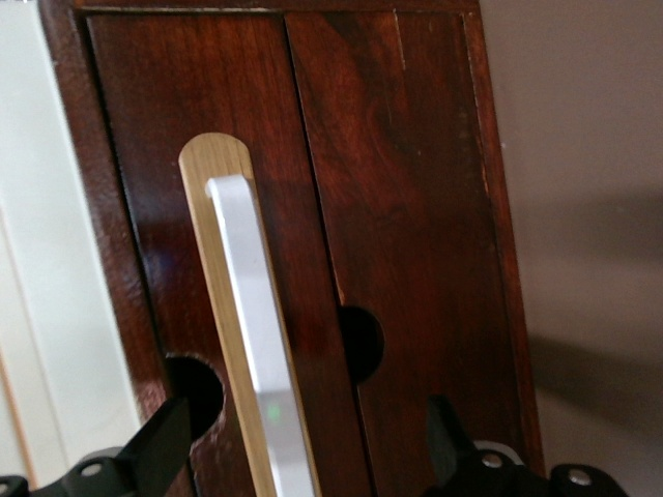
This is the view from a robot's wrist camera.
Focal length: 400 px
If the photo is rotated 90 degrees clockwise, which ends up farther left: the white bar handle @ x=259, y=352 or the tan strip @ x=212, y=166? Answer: the white bar handle
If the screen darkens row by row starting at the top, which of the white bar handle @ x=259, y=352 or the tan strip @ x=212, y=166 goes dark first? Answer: the tan strip
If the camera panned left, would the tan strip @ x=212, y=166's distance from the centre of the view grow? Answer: no
